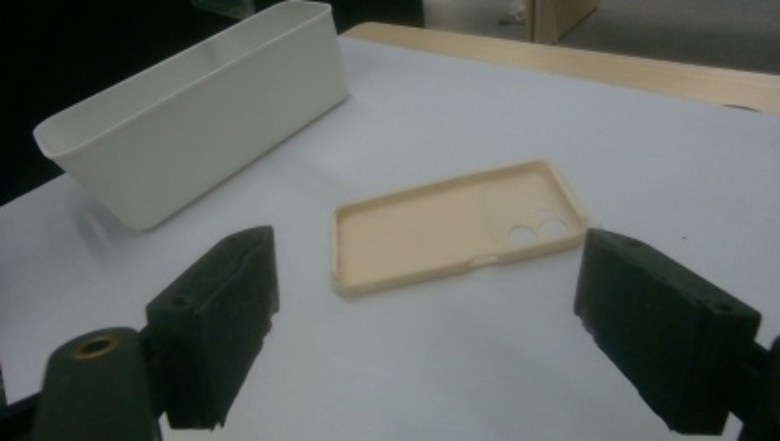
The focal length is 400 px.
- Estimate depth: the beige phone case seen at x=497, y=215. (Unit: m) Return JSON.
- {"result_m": 0.282}
